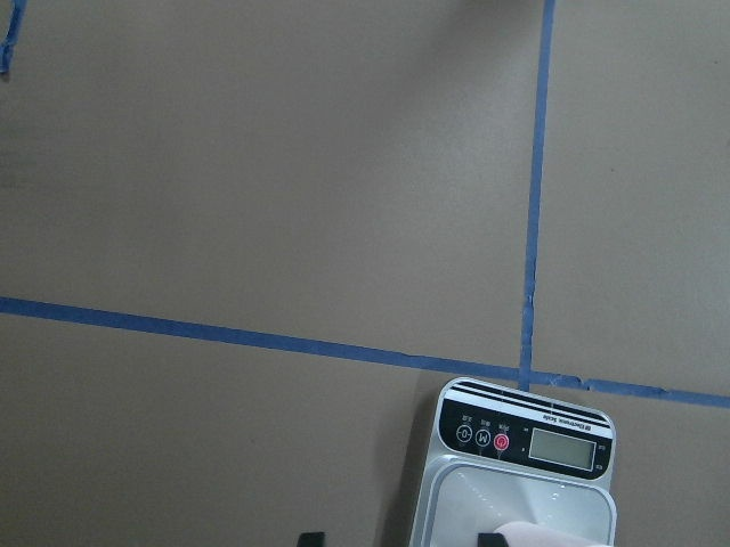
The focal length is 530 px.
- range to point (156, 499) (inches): 13.3
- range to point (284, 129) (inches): 15.5
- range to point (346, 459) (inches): 14.6
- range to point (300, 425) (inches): 14.5
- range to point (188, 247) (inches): 14.4
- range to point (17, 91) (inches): 13.8
